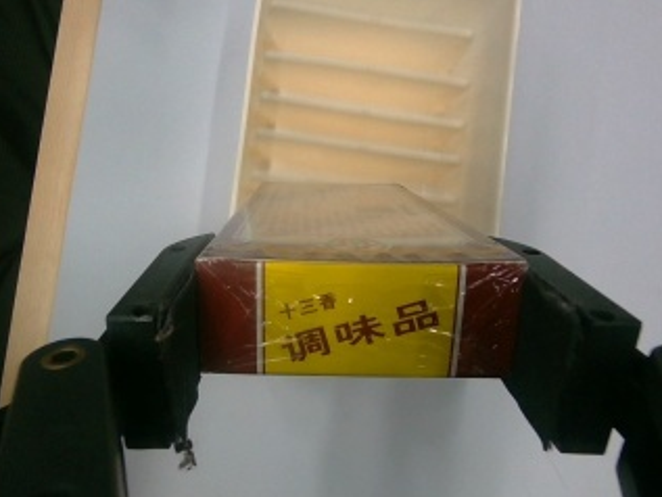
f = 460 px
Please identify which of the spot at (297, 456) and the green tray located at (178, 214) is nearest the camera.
not found
Need the closer of the red-and-yellow seasoning box located at (360, 312) and the spot at (134, 55) to the camera.
the red-and-yellow seasoning box located at (360, 312)
Of the spot at (278, 475) and the spot at (477, 222), which has the smaller depth?
the spot at (477, 222)
